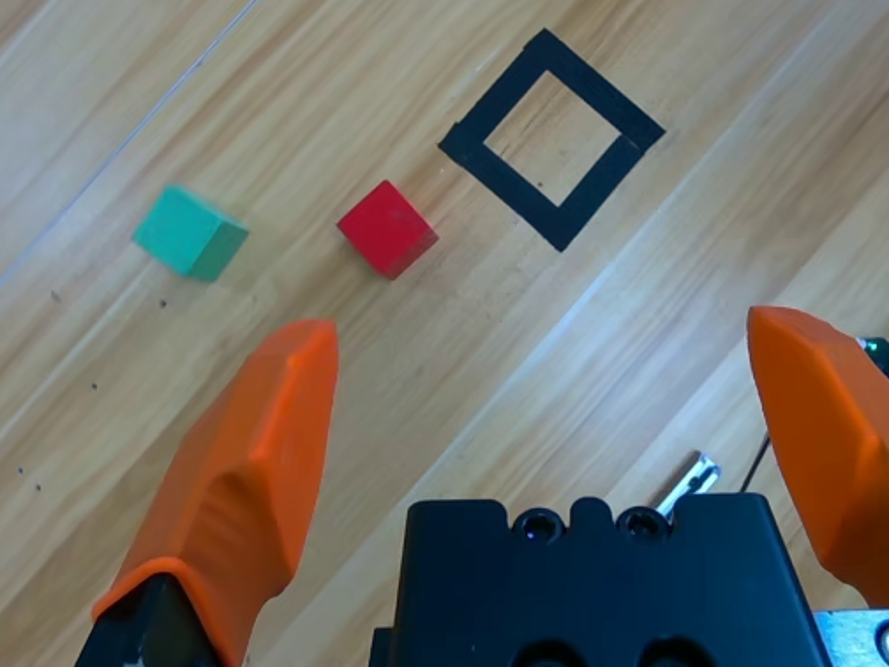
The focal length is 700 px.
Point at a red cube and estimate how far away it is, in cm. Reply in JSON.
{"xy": [387, 232], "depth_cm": 39.4}
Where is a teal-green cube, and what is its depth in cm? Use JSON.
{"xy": [187, 233], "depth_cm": 39.6}
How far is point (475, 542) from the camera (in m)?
0.08
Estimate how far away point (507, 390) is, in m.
0.43
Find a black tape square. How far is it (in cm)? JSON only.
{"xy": [560, 224], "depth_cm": 43.3}
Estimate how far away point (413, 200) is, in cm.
43.6
